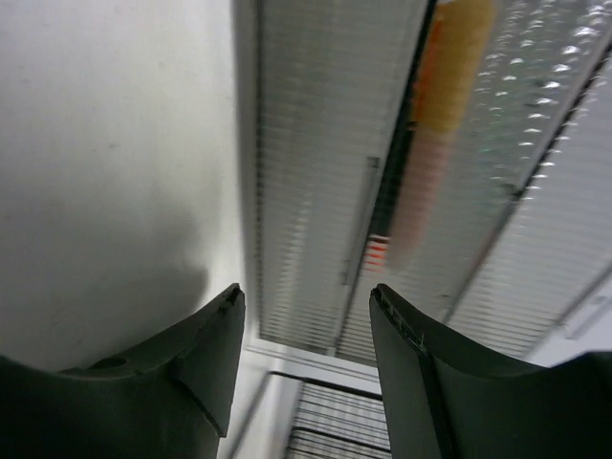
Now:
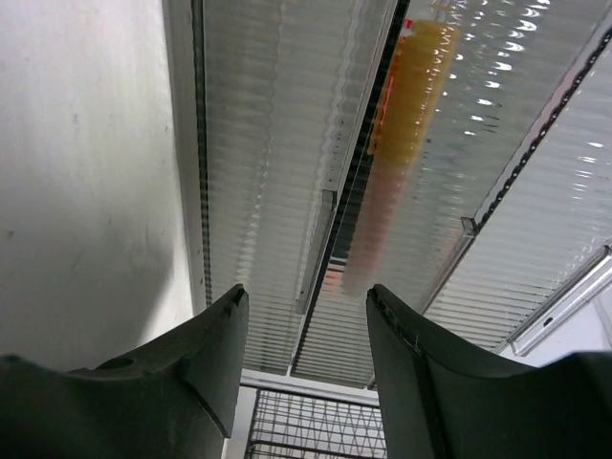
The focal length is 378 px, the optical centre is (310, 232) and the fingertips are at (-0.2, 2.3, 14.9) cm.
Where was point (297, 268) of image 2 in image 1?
[343, 240]
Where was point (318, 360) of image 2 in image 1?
[363, 341]
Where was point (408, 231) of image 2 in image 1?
[450, 200]
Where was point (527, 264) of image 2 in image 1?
[571, 237]
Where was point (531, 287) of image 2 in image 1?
[577, 263]
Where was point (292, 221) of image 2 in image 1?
[338, 188]
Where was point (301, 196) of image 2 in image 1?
[347, 165]
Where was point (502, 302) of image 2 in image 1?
[548, 279]
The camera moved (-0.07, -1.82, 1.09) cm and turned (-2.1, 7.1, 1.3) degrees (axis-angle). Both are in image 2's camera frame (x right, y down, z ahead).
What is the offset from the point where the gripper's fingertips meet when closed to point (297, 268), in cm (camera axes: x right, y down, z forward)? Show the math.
Match in image 1: (343, 240)
Lens distortion: small
With the camera's turn undone = (343, 240) rotated by (2.1, -7.1, -1.3) degrees = (296, 226)
Disparity in y = 226 - 268 = -42 px
Pixels from centre = 226 - 232 = -6 px
Depth = (focal length * move down - pixels from centre * move ahead) / disparity = (378 * (-1.82) - (-6) * 1.09) / (-42) = (-687.96 - (-6.54)) / (-42) = -681.42 / (-42) = 16.2 cm
Right of the camera = (x - centre x) * depth / focal length = (297 - 310) * 16.2 / 378 = -0.6 cm
Down from the camera = (y - centre y) * depth / focal length = (268 - 232) * 16.2 / 378 = 1.5 cm
From the fingertips = (right, down, depth) - fingertips = (-0.6, 1.5, 16.2) - (-0.2, 2.3, 14.9) = (-0.4, -0.8, 1.3) cm
Between the fingers? maybe
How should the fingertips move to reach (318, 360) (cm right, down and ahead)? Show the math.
Match in image 1: (363, 341)
Lens distortion: small
With the camera's turn undone = (363, 341) rotated by (2.1, -7.1, -1.3) degrees = (318, 324)
Disparity in y = 324 - 360 = -36 px
Pixels from centre = 324 - 232 = 92 px
Depth = (focal length * move down - pixels from centre * move ahead) / disparity = (378 * (-1.82) - 92 * 1.09) / (-36) = (-687.96 - 100.28) / (-36) = -788.24 / (-36) = 21.9 cm
Right of the camera = (x - centre x) * depth / focal length = (318 - 310) * 21.9 / 378 = 0.5 cm
Down from the camera = (y - centre y) * depth / focal length = (360 - 232) * 21.9 / 378 = 7.4 cm
From the fingertips = (right, down, depth) - fingertips = (0.5, 7.4, 21.9) - (-0.2, 2.3, 14.9) = (0.7, 5.1, 7.0) cm
Between the fingers? no
